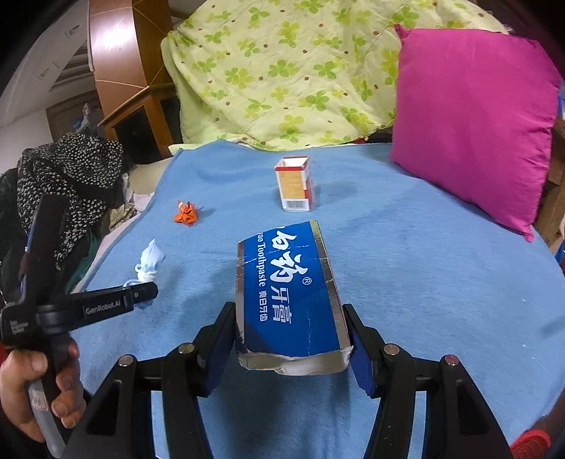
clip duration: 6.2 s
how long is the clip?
the clip is 6.2 seconds long.

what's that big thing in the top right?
a bright pink pillow

What's the depth to the green clover quilt at pixel 283,70? Use mm.
It's roughly 702 millimetres from the lens.

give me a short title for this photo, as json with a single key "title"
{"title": "Robot gripper holding a blue box over a blue cloth"}

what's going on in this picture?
a black gripper holds a blue box with white lettering above a blue cloth, with a pink pillow and a leaf-print fabric behind it and a hand gripping a black handle on the left.

